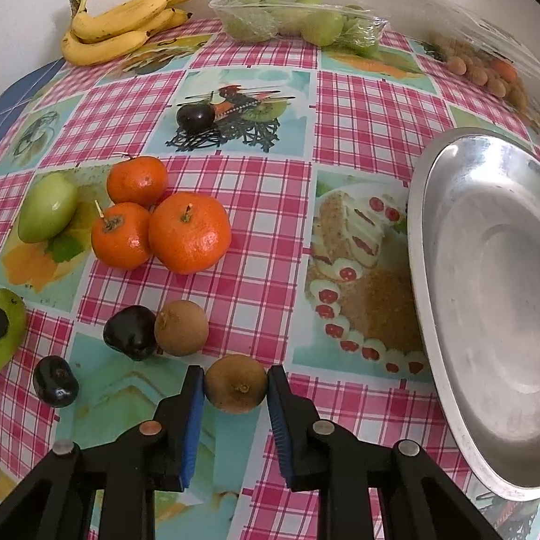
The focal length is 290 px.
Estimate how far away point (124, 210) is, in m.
0.132
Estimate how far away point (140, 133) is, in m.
0.189
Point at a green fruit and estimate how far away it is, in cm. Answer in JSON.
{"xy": [48, 212], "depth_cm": 15.0}
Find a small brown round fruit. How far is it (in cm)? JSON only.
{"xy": [236, 389], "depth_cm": 10.6}
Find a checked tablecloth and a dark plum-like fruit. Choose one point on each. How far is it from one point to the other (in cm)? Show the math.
Checked tablecloth: at (261, 270), depth: about 14.3 cm
Dark plum-like fruit: at (130, 332), depth: about 12.4 cm
Gap across the image: about 6.8 cm
Depth gap = 14.3 - 12.4 = 1.9 cm
Distance = sqrt(gap across the image^2 + depth gap^2) = sqrt(6.8^2 + 1.9^2) = 7.1 cm
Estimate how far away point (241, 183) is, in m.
0.159
